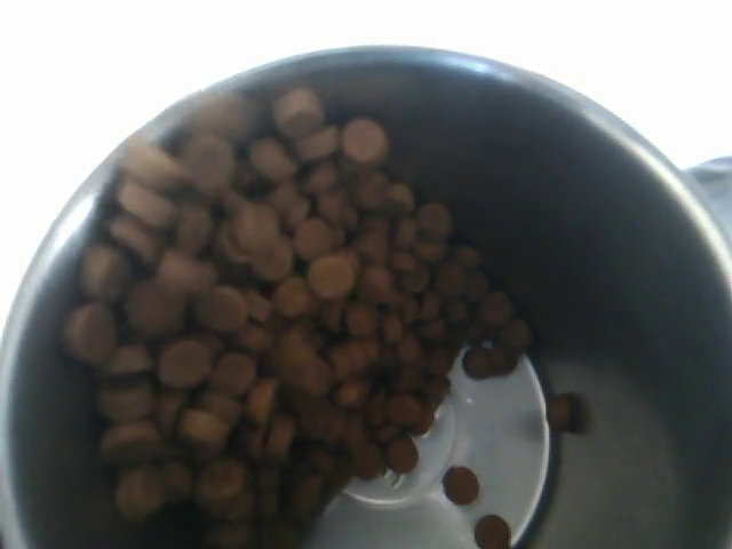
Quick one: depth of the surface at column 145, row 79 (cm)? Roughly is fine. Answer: 36cm.
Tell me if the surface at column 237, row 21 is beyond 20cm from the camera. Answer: Yep.
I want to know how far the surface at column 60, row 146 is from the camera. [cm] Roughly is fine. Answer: 35cm.
